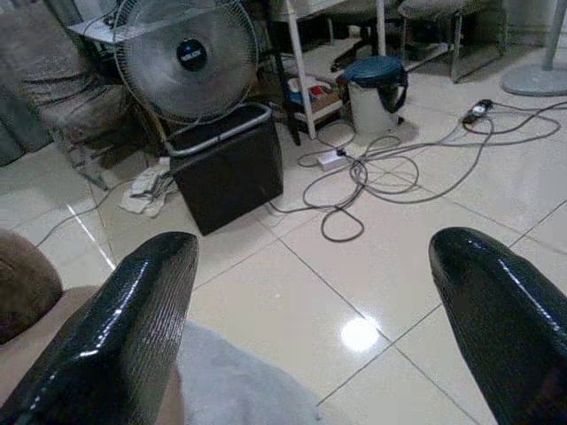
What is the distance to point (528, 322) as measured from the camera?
0.212 ft

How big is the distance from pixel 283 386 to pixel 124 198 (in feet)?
4.141

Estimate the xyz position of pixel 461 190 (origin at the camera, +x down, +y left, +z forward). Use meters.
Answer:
(-0.076, -0.606, 1.262)

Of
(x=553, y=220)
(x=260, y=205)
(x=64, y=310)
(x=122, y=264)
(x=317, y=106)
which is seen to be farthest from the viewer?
(x=317, y=106)

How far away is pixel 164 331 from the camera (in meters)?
0.076

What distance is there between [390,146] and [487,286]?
61.28 inches

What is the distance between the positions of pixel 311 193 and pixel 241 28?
2.058ft

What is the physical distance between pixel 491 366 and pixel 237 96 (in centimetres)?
128.3

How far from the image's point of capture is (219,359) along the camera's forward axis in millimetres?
576

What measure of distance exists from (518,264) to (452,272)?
0.056 ft

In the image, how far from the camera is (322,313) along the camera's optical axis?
100.8cm

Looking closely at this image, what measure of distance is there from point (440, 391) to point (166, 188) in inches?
50.70

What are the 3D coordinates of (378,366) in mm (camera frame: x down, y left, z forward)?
(372, -221, 877)

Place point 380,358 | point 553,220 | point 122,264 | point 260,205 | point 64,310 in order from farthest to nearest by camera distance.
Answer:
point 260,205
point 553,220
point 380,358
point 64,310
point 122,264

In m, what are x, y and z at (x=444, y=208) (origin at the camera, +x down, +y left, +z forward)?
(-0.014, -0.527, 1.216)

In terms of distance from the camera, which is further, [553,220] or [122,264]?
[553,220]

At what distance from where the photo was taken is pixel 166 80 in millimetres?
1136

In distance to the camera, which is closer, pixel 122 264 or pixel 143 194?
pixel 122 264

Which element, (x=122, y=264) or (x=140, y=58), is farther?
(x=140, y=58)

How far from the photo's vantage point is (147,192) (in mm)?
1568

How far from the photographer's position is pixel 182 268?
91 millimetres

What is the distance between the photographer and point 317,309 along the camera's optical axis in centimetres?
102.2

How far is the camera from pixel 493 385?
0.077 metres
